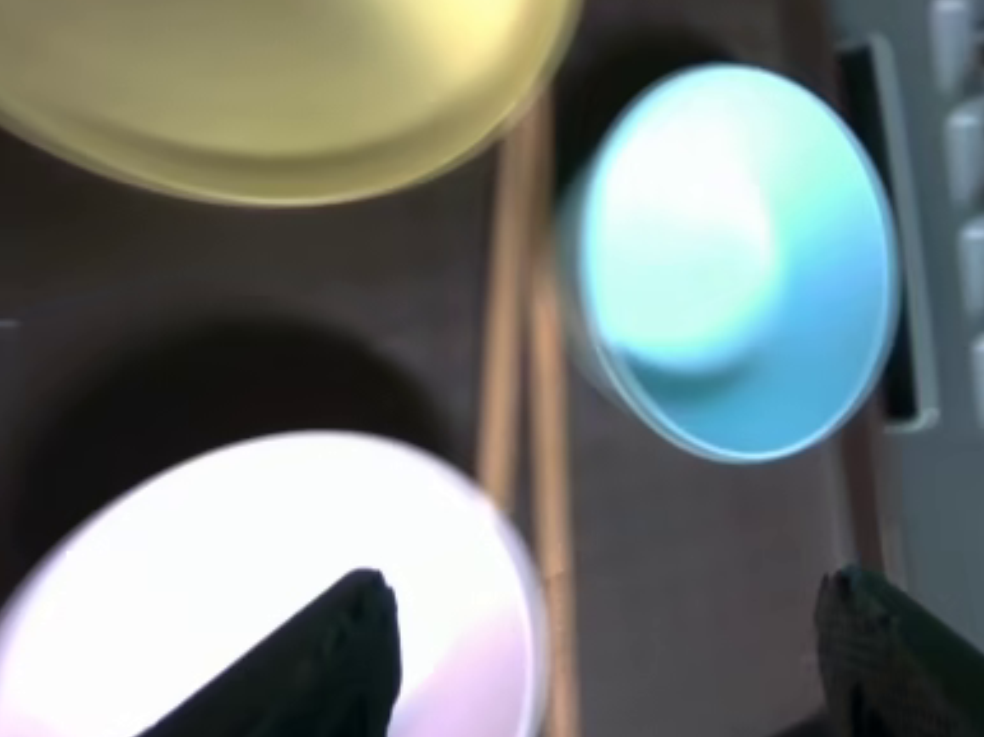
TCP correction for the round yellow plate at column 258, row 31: Left 9.5cm, then up 4.3cm.
